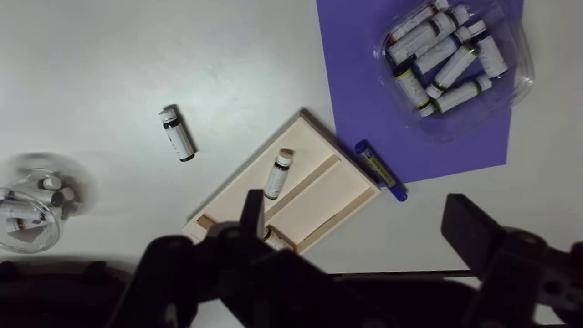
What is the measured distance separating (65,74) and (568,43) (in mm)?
689

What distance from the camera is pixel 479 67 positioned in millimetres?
451

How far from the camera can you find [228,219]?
0.58 meters

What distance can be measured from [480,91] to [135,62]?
0.47m

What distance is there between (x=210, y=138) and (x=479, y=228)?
0.43 meters

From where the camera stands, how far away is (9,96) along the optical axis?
1.550 ft

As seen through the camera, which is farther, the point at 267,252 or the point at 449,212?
the point at 449,212

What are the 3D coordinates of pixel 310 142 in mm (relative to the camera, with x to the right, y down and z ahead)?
(25, -35, 512)

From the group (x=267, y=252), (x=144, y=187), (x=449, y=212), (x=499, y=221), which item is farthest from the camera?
(x=499, y=221)

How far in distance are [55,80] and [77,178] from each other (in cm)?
16.0

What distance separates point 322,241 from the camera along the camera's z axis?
613 mm

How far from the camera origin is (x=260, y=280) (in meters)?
0.09

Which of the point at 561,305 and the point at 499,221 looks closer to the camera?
the point at 561,305

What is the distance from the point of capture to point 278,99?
484 mm

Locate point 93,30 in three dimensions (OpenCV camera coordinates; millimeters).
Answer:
(-260, -175, 433)

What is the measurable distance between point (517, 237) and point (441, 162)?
45.1cm

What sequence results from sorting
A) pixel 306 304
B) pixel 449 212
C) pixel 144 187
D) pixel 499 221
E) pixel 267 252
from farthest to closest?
pixel 499 221
pixel 144 187
pixel 449 212
pixel 267 252
pixel 306 304

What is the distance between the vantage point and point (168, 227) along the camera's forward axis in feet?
1.93

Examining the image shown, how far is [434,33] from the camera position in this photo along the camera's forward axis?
40.5 centimetres

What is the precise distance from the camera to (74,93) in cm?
47.2

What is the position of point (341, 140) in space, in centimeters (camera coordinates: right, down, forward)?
(7.4, -3.9, 51.5)

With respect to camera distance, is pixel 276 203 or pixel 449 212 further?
pixel 276 203

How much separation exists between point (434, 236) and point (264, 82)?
414 mm
